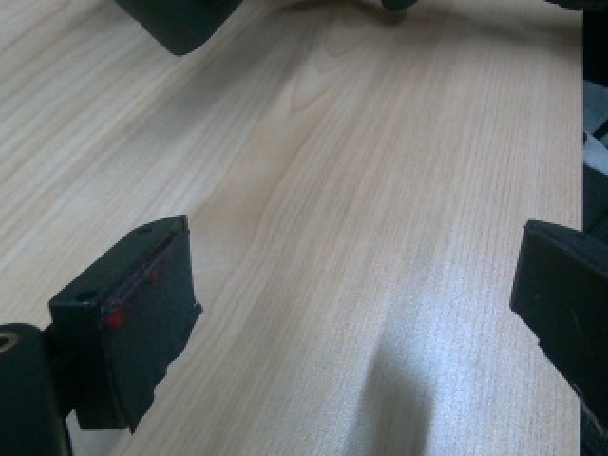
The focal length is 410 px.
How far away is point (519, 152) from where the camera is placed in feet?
0.594

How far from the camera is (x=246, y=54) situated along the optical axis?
199 millimetres

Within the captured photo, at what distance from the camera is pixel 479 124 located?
189 millimetres

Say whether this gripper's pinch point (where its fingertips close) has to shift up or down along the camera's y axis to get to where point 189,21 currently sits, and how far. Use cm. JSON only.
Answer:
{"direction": "up", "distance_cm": 6.5}

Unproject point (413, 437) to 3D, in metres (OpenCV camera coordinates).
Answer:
(0.030, 0.058, 0.112)

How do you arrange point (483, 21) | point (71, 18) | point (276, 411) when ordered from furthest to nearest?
point (483, 21)
point (71, 18)
point (276, 411)

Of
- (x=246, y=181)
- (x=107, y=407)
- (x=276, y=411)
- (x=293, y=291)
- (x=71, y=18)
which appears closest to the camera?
(x=107, y=407)

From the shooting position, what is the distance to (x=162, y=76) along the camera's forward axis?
18.4 cm

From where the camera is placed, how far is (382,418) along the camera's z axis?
11.4 cm

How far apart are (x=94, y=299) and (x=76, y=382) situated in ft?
0.047

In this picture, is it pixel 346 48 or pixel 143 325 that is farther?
pixel 346 48

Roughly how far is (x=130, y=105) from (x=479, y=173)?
0.149m

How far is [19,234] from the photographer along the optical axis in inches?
5.32

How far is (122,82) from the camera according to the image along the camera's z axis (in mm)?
179

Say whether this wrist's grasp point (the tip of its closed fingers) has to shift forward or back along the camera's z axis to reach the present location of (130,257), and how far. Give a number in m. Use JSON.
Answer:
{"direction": "back", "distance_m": 0.035}

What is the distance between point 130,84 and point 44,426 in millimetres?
163

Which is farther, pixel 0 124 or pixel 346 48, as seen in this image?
pixel 346 48

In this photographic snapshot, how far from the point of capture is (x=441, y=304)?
0.136m

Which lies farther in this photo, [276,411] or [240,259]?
[240,259]

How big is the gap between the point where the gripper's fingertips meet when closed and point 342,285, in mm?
26

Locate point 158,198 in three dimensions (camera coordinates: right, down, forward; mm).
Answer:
(-52, -10, 148)

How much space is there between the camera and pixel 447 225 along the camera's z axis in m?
0.155

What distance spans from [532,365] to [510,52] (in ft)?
0.584

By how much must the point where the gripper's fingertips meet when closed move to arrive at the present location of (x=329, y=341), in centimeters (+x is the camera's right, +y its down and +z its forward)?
(-0.5, 2.7, 1.2)

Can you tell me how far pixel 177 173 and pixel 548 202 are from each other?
14.8cm

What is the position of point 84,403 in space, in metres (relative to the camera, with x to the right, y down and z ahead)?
(-0.036, 0.029, 0.068)

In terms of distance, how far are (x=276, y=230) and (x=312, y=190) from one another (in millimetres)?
23
